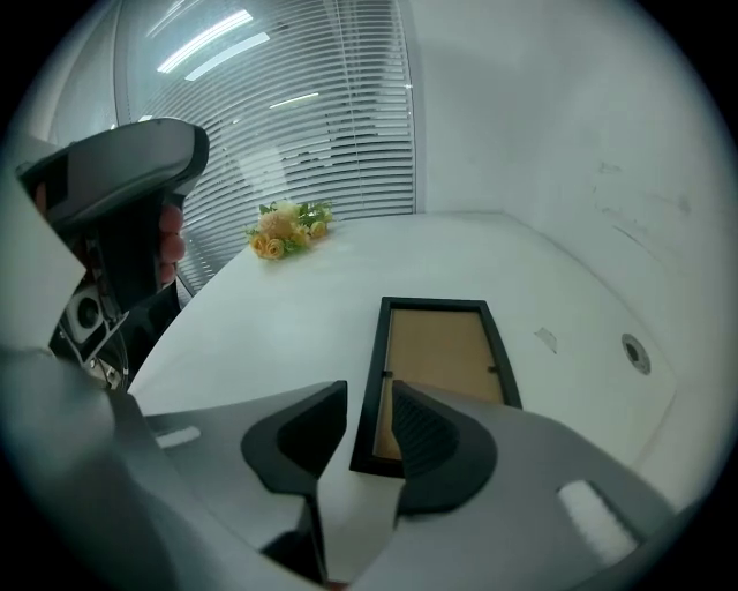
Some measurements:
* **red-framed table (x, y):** Not in this picture.
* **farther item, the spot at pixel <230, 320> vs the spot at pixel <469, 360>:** spot at pixel <230, 320>
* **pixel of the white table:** <288, 312>
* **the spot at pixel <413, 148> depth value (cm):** 42.4
